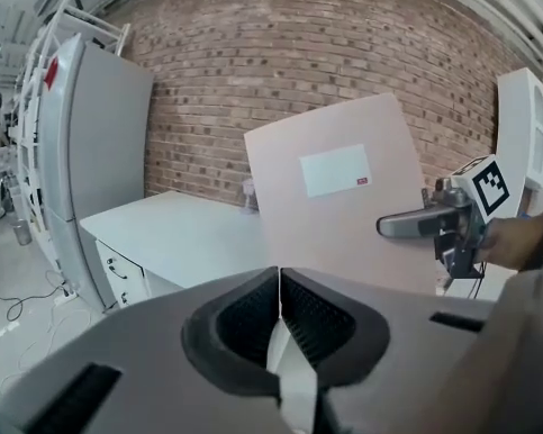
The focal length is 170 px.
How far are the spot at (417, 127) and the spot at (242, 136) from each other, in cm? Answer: ~95.0 cm
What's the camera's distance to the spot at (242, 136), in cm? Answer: ~82.5 cm
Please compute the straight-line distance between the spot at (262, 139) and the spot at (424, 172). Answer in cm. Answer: ~97.9 cm
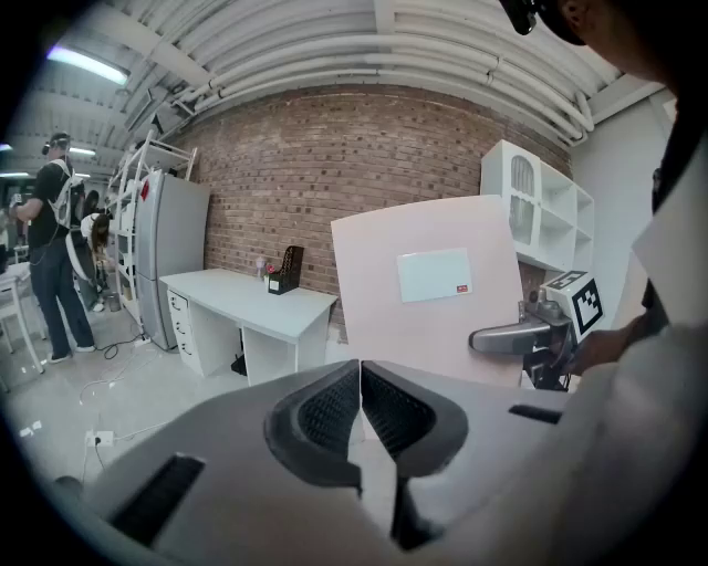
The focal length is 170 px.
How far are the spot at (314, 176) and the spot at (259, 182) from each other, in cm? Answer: ~50.3 cm
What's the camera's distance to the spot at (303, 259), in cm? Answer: ~120.1 cm
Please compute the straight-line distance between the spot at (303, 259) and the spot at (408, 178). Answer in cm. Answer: ~93.5 cm
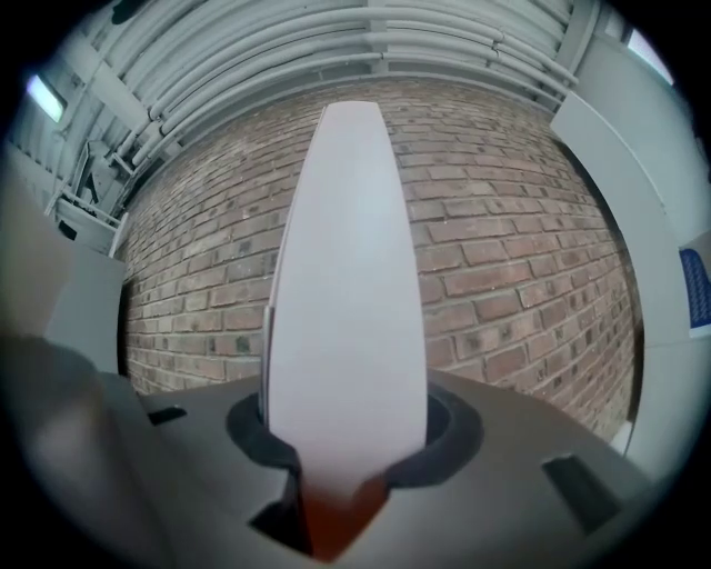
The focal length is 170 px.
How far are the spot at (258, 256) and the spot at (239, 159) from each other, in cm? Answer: ~50.4 cm
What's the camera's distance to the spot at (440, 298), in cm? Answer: ~29.5 cm
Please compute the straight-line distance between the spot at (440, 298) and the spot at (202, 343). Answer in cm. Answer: ~56.3 cm
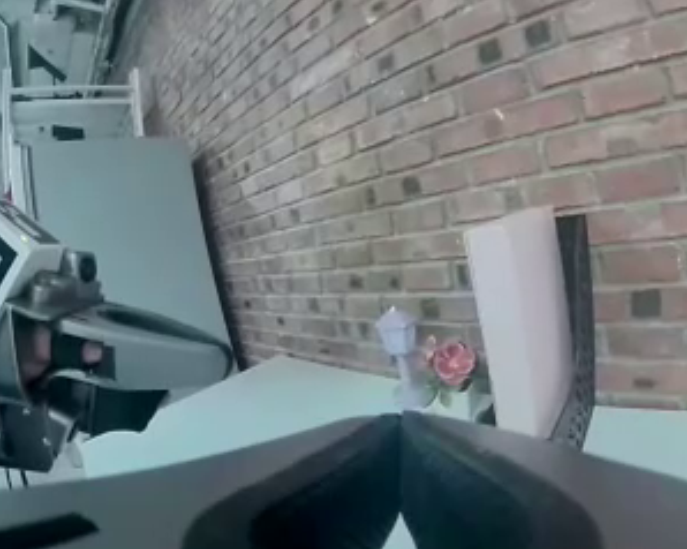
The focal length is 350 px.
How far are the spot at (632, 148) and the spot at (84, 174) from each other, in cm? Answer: ~125.7 cm
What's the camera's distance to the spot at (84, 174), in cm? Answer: ~88.7 cm
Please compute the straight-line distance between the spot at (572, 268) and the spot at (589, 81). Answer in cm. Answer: ~25.9 cm
